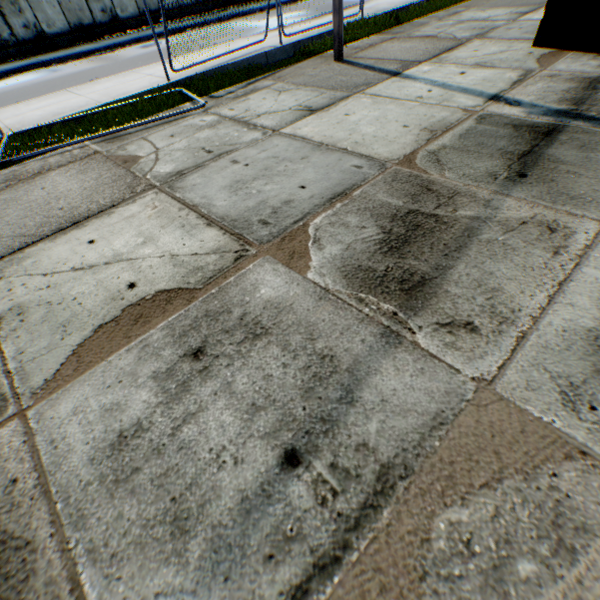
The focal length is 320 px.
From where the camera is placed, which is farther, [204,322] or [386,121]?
[386,121]

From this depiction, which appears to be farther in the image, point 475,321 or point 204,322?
point 204,322

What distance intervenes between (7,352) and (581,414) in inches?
143

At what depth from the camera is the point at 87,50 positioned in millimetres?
14367

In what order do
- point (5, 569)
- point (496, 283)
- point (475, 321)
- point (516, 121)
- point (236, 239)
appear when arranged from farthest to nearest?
point (516, 121)
point (236, 239)
point (496, 283)
point (475, 321)
point (5, 569)

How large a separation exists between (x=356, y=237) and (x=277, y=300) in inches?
37.9

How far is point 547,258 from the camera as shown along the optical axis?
2400 mm

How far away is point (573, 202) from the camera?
112 inches

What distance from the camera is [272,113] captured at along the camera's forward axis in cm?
539

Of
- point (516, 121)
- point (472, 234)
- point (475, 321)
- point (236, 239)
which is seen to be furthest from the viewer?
point (516, 121)

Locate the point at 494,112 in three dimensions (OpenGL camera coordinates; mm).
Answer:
(2591, 2501, -4378)

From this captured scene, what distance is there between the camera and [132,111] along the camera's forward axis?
651 cm

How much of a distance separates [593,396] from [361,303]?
1317 millimetres

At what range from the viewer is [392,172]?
355 centimetres

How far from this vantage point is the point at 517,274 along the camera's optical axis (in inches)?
91.4

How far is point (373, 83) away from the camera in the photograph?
5.91 metres

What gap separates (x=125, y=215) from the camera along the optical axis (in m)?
3.53

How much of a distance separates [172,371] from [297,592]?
1330 mm

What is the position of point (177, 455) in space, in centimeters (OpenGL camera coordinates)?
(-65, -83, -167)

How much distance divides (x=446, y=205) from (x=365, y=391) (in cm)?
208

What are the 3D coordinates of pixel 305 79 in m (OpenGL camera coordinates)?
(0.11, 4.51, -6.63)

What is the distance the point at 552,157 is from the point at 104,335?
179 inches

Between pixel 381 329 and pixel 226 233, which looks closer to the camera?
pixel 381 329
